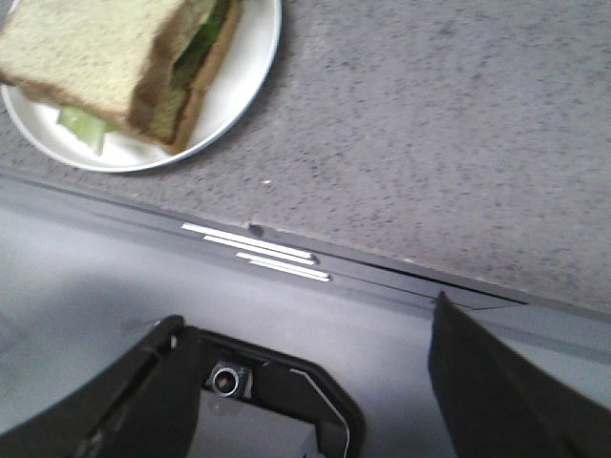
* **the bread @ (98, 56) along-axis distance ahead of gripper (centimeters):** 15.7
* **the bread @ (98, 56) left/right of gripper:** left
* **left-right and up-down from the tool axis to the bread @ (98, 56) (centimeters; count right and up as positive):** -10.8, 6.3
